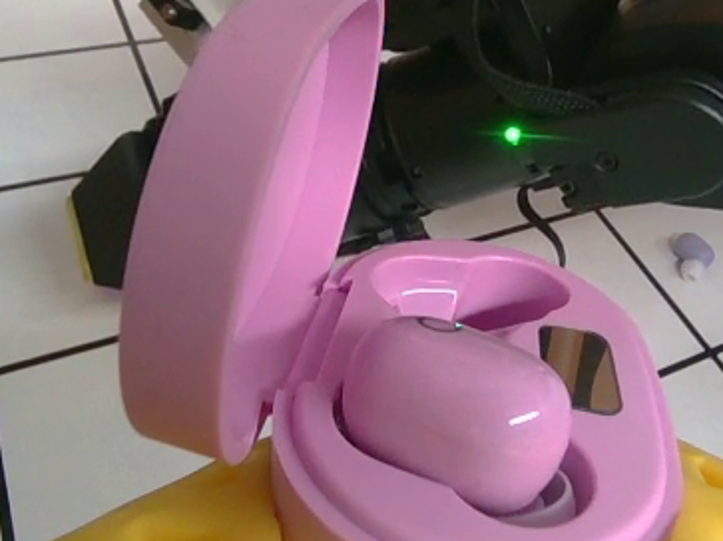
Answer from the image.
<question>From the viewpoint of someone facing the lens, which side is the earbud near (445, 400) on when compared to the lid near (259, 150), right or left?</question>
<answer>left</answer>
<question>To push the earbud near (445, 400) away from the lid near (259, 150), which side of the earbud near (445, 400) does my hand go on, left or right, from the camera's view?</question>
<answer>left</answer>
